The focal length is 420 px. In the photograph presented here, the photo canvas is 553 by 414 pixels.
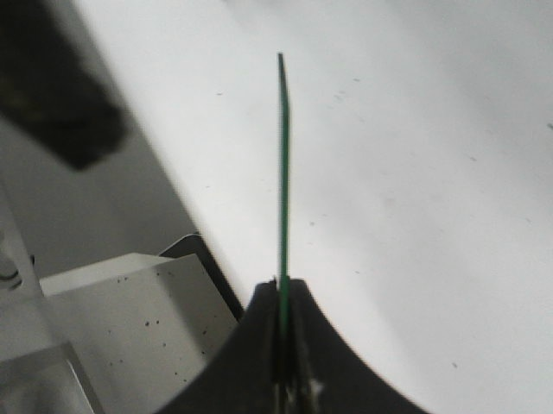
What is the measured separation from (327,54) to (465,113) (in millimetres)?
99

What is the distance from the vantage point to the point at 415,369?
240mm

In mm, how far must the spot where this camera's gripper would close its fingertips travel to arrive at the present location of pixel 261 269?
154

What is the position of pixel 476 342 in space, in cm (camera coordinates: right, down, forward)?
(11.2, 8.1, 23.7)

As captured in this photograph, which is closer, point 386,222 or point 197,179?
point 386,222

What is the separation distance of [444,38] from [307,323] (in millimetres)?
259

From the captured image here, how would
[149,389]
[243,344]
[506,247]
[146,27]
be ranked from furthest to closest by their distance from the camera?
1. [149,389]
2. [146,27]
3. [506,247]
4. [243,344]

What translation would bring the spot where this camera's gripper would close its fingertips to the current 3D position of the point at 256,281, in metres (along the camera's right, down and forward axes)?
(-0.014, 0.021, 0.152)

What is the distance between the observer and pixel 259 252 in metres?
0.272

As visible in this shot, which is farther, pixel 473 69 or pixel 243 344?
pixel 473 69

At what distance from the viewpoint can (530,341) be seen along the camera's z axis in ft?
0.763

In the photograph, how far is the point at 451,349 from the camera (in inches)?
9.39

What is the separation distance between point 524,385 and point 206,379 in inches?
8.84

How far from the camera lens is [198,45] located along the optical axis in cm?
31.9

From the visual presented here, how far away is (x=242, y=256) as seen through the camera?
0.898ft

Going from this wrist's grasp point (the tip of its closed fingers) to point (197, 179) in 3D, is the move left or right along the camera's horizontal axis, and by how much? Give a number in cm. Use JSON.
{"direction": "left", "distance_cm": 5.6}

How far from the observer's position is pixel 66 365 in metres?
0.475

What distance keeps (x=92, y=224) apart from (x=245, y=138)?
2.718ft

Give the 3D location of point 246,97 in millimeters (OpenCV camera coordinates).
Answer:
(-19, -70, 301)

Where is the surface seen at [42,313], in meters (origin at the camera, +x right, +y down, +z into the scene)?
(-0.269, 0.136, 0.500)

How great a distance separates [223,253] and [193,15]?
0.184 metres

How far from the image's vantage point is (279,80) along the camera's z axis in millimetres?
296

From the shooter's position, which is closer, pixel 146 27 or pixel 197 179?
pixel 197 179

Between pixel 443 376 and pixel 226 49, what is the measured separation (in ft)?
0.840

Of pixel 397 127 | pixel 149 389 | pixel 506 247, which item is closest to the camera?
pixel 506 247

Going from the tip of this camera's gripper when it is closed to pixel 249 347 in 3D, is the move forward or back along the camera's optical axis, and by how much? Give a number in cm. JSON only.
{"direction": "back", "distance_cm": 3.6}

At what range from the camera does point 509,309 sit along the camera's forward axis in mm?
238
